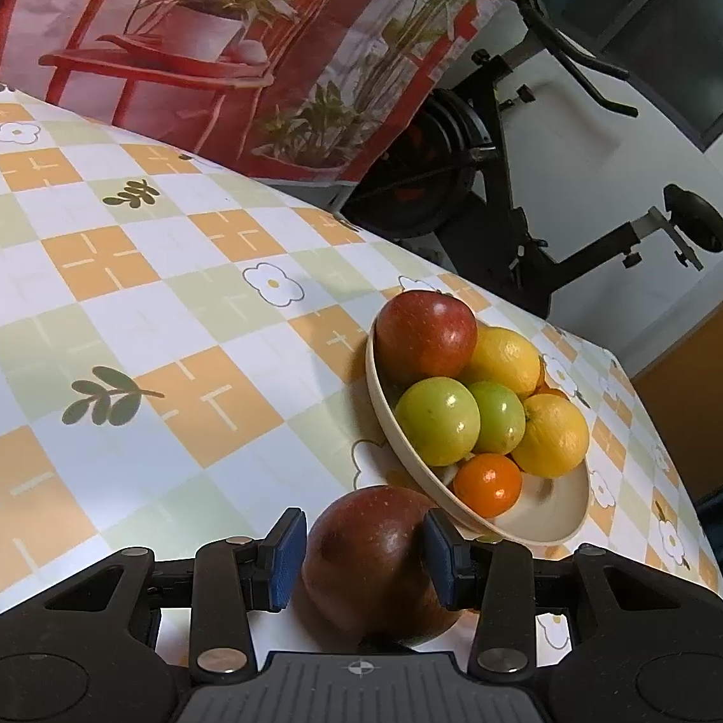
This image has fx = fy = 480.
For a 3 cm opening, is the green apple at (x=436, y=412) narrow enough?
no

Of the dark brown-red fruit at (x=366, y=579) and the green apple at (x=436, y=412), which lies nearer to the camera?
the dark brown-red fruit

